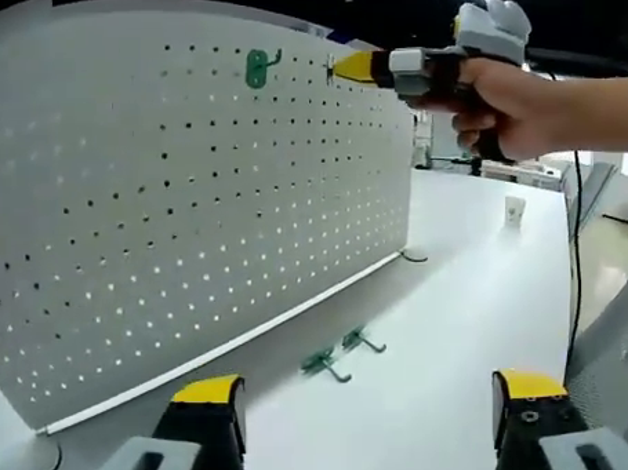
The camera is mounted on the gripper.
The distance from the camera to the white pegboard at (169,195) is 25.1 centimetres.
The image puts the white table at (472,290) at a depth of 42.7 centimetres.
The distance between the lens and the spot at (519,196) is 118.2 centimetres.
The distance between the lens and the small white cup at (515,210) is 73.1 centimetres.
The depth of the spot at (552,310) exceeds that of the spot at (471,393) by 9.8 centimetres.
